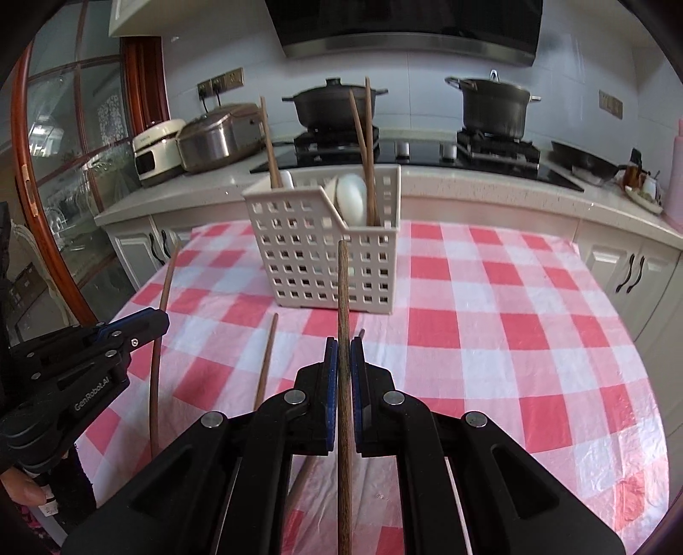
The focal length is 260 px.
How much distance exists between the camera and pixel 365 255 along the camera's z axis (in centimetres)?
25.1

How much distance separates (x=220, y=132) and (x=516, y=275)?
0.845 meters

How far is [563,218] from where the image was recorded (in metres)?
0.389

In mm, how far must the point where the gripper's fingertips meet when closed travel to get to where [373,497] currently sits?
120

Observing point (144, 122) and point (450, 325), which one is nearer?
point (450, 325)

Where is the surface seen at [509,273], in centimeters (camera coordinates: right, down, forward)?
(24.6, -1.4, 33.3)

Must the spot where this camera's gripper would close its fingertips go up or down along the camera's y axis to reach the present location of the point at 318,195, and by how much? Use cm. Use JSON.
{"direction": "up", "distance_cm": 11.2}

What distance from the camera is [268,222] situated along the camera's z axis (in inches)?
9.68

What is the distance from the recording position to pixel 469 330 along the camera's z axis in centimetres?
26.0

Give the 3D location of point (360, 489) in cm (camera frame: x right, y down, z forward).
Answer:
(1.3, 15.0, 14.8)

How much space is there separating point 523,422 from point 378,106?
1033 millimetres

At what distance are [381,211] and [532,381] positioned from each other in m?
0.244

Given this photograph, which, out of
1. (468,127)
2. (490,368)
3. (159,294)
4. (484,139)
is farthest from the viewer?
(468,127)

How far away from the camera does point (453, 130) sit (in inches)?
32.41

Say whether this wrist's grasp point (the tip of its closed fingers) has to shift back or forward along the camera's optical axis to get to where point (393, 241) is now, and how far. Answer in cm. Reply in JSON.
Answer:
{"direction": "forward", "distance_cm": 10.4}

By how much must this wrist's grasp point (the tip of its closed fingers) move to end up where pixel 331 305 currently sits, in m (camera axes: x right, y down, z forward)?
(-0.015, -0.010, 0.171)

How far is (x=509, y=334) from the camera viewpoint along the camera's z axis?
0.247 m

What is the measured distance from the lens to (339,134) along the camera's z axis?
61.5 centimetres

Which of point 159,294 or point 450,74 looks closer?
point 159,294

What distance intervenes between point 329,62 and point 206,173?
2.041 ft

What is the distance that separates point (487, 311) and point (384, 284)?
133 mm

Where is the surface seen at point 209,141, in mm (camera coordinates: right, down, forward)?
(-414, -436, 659)

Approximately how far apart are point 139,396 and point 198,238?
1.308 feet

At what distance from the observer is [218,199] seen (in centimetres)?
52.6

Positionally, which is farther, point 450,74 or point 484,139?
point 450,74

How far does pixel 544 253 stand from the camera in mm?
368

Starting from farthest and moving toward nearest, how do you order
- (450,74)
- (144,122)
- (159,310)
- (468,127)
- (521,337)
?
(144,122) → (450,74) → (468,127) → (521,337) → (159,310)
